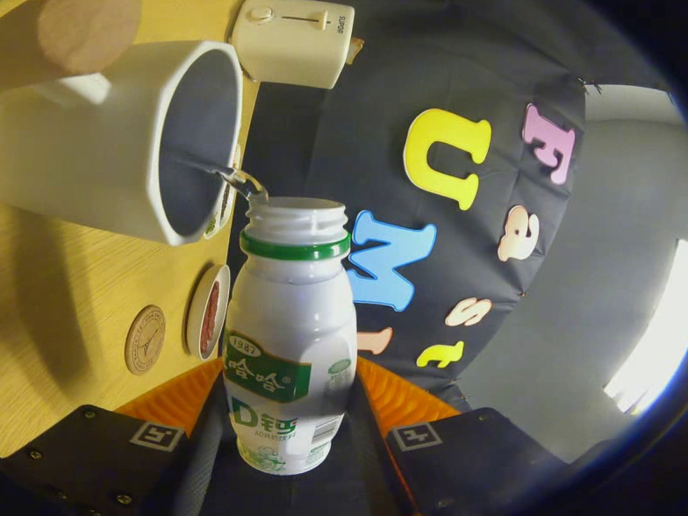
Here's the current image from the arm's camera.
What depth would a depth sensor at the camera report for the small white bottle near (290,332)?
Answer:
92 mm.
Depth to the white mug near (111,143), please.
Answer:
45 mm.
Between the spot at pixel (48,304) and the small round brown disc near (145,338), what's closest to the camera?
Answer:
The spot at pixel (48,304).
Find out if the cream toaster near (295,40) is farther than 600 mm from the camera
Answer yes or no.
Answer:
No.
